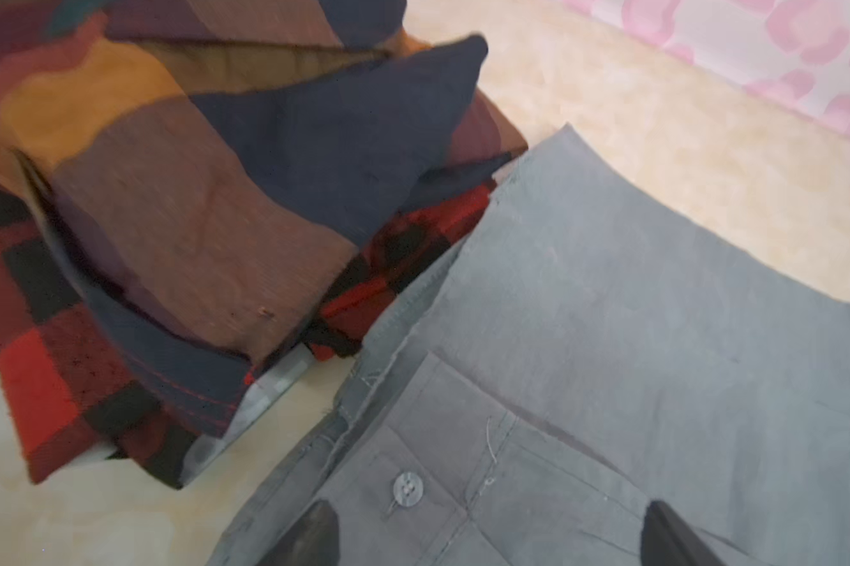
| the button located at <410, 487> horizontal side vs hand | Left. |
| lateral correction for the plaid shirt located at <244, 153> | Left. |
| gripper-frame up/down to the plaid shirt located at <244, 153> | Up by 5.7 centimeters. |
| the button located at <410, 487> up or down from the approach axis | Down. |
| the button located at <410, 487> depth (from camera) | 19.8 centimeters. |
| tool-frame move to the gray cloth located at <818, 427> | Right by 20.6 centimeters, down by 10.2 centimeters, forward by 13.2 centimeters. |
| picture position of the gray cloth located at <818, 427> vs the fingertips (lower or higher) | Higher. |
